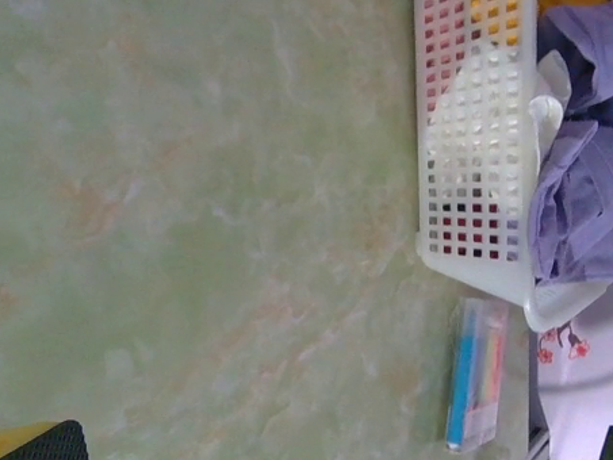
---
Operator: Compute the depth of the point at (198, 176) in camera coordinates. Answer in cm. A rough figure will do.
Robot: I'd estimate 27 centimeters.
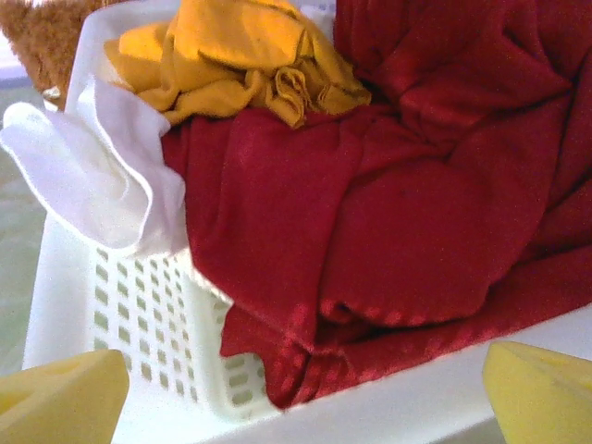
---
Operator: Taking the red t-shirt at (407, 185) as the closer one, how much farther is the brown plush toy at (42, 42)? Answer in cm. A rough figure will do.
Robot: Roughly 15 centimeters farther from the camera.
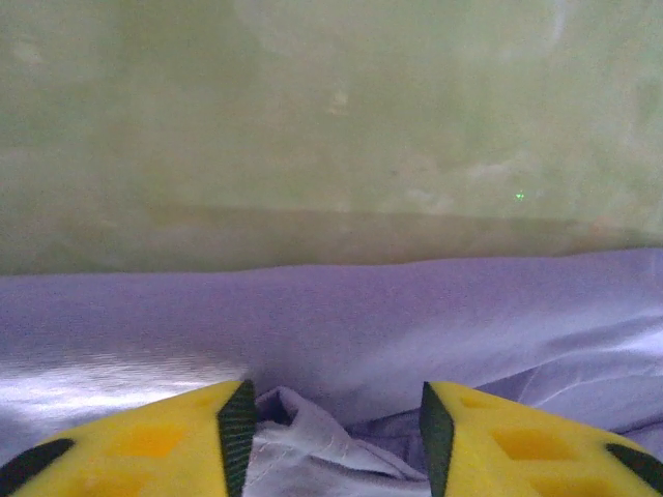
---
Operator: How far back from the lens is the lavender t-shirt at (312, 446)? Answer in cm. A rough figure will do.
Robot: Its depth is about 11 centimeters.
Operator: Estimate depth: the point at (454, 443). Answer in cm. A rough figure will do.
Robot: Roughly 7 centimeters.
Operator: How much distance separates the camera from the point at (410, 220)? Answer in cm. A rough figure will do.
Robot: That's 13 centimeters.
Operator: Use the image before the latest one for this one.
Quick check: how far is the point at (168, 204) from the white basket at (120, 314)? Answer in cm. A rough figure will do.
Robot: About 5 centimeters apart.
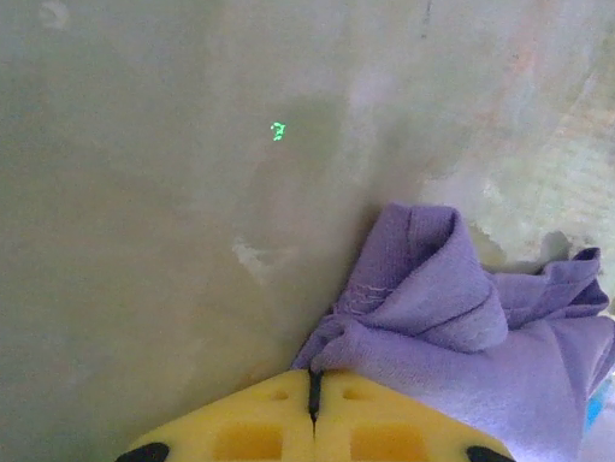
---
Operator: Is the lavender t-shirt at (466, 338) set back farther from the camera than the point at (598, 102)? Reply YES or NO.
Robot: NO.
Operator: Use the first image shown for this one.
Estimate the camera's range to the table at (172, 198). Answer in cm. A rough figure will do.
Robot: Depth: 26 centimeters.
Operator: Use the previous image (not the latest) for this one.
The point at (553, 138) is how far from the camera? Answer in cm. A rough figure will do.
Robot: Maybe 13 centimeters.
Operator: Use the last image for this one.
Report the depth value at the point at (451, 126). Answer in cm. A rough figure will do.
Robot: Close to 9 centimeters.
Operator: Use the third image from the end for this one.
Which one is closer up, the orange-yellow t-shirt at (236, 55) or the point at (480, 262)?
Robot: The point at (480, 262), by the look of it.
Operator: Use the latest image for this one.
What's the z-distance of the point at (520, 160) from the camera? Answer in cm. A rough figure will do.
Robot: Maybe 12 centimeters.
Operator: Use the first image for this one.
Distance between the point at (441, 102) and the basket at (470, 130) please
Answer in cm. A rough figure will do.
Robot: About 3 centimeters, straight-line.
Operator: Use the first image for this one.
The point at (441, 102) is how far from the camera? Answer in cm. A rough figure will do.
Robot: The depth is 38 centimeters.
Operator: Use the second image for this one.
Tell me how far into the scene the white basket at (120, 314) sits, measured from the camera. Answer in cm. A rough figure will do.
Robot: About 14 centimeters.
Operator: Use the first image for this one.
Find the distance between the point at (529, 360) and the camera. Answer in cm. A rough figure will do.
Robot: It's roughly 68 centimeters from the lens.
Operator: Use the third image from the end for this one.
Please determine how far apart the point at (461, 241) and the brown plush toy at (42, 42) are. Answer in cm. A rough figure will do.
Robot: They're about 37 centimeters apart.
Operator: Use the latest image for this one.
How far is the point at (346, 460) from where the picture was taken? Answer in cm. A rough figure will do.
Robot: It's 6 centimeters away.
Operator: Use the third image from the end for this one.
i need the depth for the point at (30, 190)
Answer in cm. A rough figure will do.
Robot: I'd estimate 30 centimeters.
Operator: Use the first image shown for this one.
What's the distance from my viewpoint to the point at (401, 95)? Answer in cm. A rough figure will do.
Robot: Estimated at 40 centimeters.
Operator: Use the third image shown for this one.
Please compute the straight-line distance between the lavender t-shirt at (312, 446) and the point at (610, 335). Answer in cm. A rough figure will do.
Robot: Looks like 13 centimeters.
